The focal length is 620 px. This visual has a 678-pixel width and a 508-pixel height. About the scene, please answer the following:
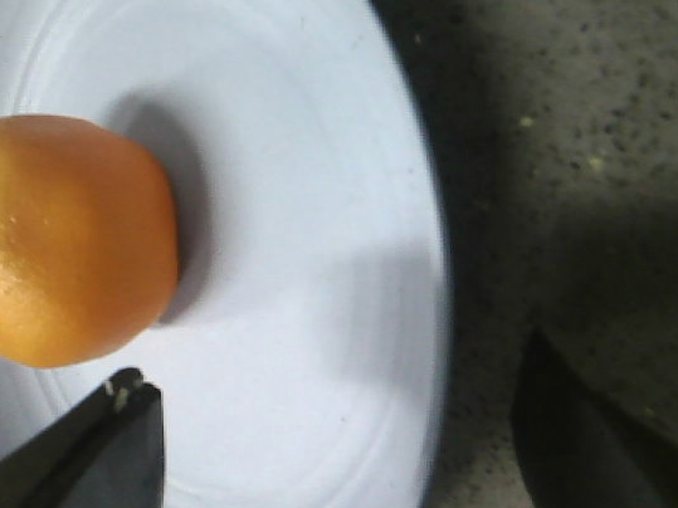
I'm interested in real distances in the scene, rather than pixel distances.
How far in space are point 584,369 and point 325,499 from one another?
3.01 inches

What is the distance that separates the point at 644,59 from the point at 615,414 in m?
0.074

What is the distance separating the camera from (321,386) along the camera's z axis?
17.3cm

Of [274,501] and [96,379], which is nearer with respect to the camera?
[274,501]

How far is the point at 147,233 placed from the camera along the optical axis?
172mm

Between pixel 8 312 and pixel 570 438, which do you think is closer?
pixel 570 438

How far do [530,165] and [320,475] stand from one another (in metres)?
0.099

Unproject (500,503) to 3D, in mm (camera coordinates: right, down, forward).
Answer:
(39, 60, 153)

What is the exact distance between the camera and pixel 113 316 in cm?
16.8

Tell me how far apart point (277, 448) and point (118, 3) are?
5.89 inches

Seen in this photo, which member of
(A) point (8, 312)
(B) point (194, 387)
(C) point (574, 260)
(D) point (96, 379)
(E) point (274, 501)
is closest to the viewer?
(C) point (574, 260)

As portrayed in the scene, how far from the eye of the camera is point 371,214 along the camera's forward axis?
6.06 inches

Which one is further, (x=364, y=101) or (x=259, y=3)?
(x=259, y=3)

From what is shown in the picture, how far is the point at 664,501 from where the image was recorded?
2.78 inches

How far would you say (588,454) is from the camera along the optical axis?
0.289ft

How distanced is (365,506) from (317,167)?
86 mm

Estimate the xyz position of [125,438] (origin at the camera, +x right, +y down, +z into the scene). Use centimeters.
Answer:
(-3.4, 2.9, 9.8)

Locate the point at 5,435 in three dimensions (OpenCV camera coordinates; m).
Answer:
(-0.129, 0.070, 0.240)

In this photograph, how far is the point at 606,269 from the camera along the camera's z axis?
13.4 cm

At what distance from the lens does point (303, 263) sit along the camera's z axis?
0.568 ft

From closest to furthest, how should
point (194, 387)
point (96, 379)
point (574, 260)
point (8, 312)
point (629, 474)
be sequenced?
point (629, 474) < point (574, 260) < point (8, 312) < point (194, 387) < point (96, 379)

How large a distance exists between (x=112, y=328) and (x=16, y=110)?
118mm

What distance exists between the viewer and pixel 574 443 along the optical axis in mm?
92
